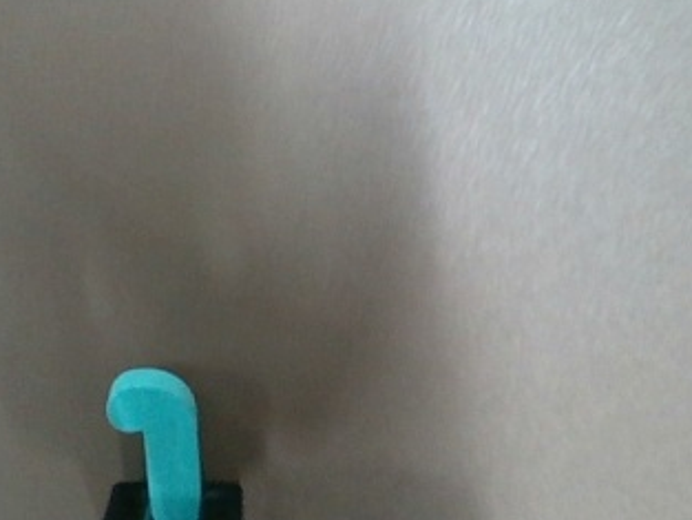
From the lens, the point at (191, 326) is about 15.4 cm away.
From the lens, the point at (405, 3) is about 14.7 cm away.
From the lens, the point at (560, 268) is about 15.3 cm away.
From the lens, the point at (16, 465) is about 15.8 cm away.
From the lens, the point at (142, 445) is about 15.7 cm away.
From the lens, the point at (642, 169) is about 15.1 cm away.
